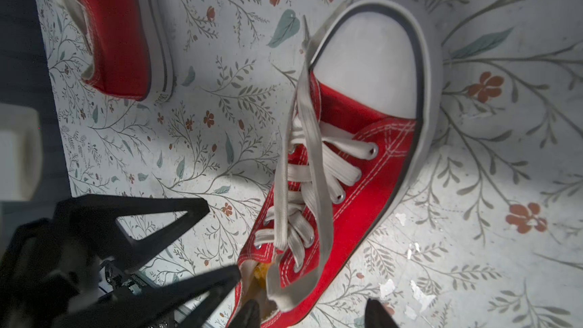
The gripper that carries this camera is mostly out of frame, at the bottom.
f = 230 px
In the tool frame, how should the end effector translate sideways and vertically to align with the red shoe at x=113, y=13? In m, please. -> left 0.193m; up 0.126m
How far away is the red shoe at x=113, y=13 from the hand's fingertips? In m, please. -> 0.302m
